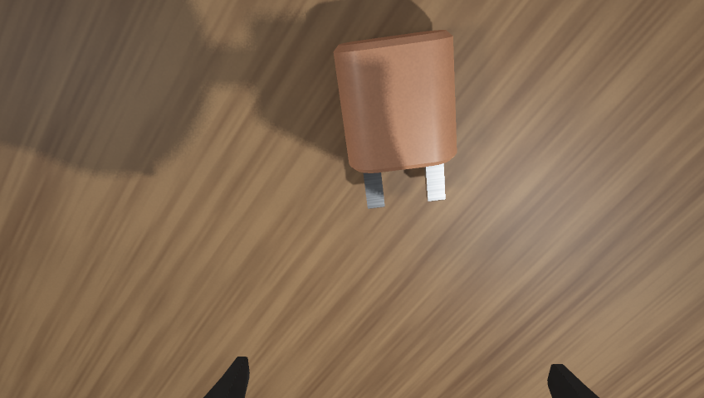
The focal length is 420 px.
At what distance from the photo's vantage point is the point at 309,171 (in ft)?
0.526

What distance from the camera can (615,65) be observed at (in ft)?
0.478

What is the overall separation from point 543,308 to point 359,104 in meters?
0.129

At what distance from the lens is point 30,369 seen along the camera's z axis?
0.651 feet

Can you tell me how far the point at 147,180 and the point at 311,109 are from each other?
7.0cm

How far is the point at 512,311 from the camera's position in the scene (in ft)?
0.614

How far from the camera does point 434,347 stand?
19.5 centimetres

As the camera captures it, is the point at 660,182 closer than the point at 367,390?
Yes

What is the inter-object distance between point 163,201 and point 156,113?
1.38 inches

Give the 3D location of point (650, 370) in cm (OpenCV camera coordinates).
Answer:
(14.5, 8.3, 20.2)

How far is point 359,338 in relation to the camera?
0.193 meters

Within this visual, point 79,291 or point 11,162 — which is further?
point 79,291

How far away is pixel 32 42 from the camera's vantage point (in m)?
0.141

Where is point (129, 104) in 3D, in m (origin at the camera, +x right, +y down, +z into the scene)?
(-0.080, -0.034, 0.150)

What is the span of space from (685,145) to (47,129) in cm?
23.8

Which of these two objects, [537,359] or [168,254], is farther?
[537,359]

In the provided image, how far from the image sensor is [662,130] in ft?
0.509
